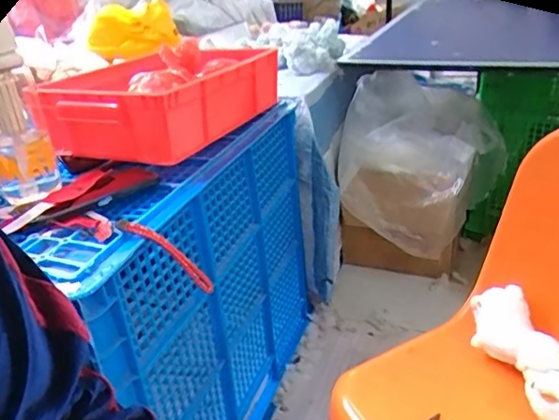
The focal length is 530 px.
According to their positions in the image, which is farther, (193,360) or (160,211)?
(193,360)

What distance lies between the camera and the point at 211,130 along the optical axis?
74.9cm

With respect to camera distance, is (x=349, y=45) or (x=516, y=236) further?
(x=349, y=45)

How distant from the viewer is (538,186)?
733 millimetres

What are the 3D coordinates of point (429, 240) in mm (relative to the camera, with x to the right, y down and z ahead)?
(339, 69, 1189)

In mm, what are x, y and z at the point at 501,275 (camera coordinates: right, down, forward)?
(403, 119, 955)

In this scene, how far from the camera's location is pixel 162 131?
0.652 meters

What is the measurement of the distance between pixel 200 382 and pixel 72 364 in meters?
0.451

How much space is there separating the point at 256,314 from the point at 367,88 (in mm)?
552

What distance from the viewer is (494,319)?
25.54 inches

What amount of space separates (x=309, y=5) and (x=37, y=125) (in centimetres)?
188.6

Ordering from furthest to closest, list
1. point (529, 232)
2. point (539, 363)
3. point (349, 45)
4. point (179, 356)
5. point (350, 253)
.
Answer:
point (350, 253), point (349, 45), point (529, 232), point (179, 356), point (539, 363)

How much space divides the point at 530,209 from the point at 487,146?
46.1cm

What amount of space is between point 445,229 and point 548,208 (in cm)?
39.4

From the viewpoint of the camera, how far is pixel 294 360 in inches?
41.62

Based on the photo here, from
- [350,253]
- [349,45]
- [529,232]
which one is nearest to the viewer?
[529,232]

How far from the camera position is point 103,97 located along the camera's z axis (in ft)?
2.196

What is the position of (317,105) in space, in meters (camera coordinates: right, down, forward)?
(0.081, -0.224, 1.125)

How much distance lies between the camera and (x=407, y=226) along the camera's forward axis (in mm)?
1192

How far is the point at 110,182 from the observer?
0.677m

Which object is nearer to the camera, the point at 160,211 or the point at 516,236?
the point at 160,211

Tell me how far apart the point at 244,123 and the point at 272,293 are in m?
0.306

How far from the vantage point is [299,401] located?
38.91 inches
